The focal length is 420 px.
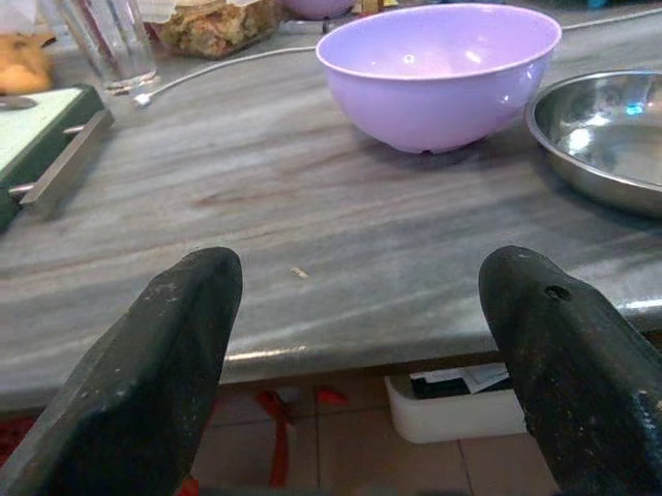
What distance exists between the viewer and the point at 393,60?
0.301 meters

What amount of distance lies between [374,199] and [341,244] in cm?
4.0

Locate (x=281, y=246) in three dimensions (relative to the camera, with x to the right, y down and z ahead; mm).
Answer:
(-28, -3, 218)

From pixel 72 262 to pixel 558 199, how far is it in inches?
10.34

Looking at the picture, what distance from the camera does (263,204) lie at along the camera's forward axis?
24.9cm

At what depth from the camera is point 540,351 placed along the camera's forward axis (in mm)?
74

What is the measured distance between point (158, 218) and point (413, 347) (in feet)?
0.559

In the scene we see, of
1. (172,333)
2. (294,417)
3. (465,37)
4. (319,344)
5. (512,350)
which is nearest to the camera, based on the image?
(172,333)

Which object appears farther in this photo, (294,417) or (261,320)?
(294,417)

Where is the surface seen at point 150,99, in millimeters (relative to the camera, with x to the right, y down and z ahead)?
(-180, -149, 404)

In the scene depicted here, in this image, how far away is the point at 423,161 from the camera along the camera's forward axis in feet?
0.851

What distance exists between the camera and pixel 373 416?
0.852 m

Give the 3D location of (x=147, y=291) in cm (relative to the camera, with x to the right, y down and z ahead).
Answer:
(-3.3, 0.7, 7.3)

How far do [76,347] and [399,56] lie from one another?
0.272 m

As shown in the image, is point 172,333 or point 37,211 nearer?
point 172,333

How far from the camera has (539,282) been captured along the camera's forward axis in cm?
7.8

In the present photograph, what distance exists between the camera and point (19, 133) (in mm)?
322

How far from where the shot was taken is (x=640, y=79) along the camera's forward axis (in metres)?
0.241

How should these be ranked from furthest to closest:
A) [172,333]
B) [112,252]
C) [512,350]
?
[112,252] → [512,350] → [172,333]

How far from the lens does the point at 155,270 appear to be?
0.216 metres

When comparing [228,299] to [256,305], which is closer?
[228,299]

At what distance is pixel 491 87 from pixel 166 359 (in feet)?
0.660

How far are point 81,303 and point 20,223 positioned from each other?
10.4 cm
